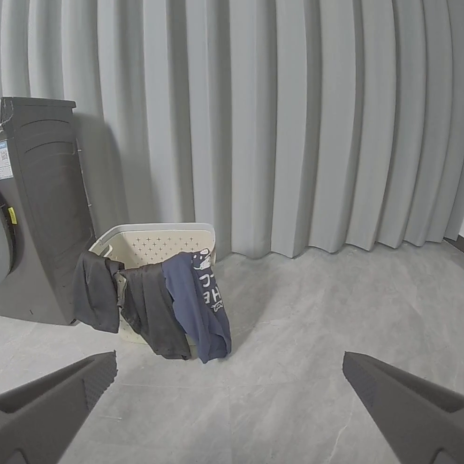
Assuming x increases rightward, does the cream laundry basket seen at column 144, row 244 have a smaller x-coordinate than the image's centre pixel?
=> yes
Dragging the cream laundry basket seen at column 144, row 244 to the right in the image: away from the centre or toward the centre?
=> toward the centre
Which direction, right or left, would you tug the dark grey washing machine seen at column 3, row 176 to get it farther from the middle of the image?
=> left
